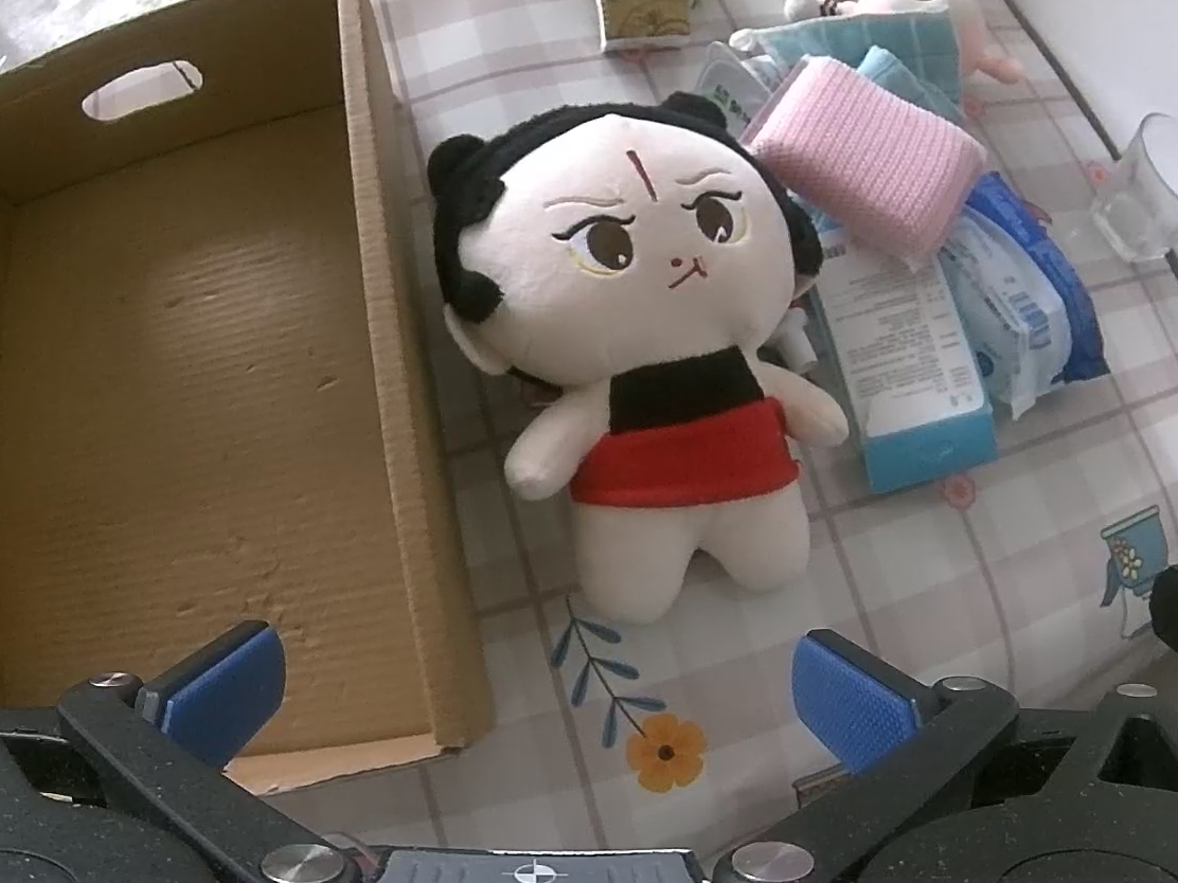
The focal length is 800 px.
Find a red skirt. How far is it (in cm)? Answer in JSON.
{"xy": [684, 458], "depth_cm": 30.1}
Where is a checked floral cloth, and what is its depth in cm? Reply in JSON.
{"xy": [537, 704], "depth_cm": 34.3}
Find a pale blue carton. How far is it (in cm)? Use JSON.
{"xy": [908, 376], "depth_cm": 35.0}
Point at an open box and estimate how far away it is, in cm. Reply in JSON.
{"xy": [145, 344], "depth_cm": 40.2}
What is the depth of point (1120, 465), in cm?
36.4
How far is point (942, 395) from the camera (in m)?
0.343
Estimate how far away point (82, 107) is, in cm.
38.0
